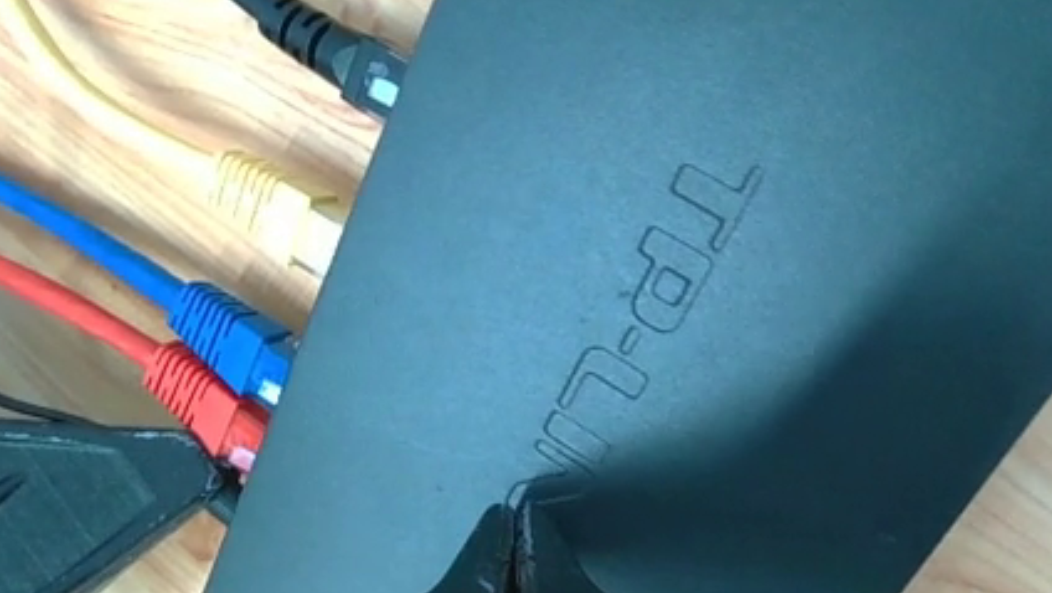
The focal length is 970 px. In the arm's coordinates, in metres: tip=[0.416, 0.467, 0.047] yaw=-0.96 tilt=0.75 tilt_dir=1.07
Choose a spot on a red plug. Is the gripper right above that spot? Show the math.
Red plug: at (229, 425)
Going straight down, the gripper lands at: (525, 515)
Offset right in the image ≈ -0.065 m
Offset up in the image ≈ 0.006 m
Image right, in the arm's axes = (cos(yaw), sin(yaw)) = (cos(-0.96), sin(-0.96)) = (0.574, -0.819)
Image up, in the arm's axes = (-sin(yaw), cos(yaw)) = (0.819, 0.574)
Move = offset right × image right + offset up × image up = -0.065 × (0.574, -0.819) + 0.006 × (0.819, 0.574) = (-0.032, 0.057) m
New position = tip + move = (0.416, 0.467) + (-0.032, 0.057) = (0.384, 0.524) m
Length of the move = √((-0.032)² + 0.057²) = 0.065 m
Lined up (within 0.02 m)? 0.065 ≥ 0.02, so no
